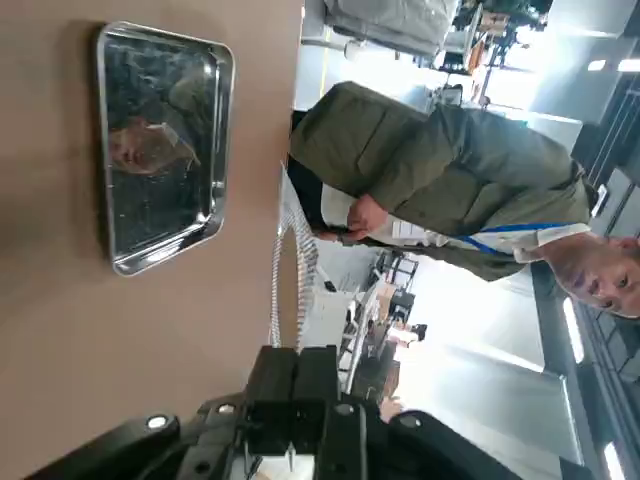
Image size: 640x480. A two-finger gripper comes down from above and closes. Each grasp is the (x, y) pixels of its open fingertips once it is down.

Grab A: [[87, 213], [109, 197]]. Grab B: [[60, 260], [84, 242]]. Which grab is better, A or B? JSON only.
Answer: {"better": "A", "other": "misses"}

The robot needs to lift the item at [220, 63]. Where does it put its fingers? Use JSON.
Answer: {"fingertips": [[77, 190], [116, 182]]}

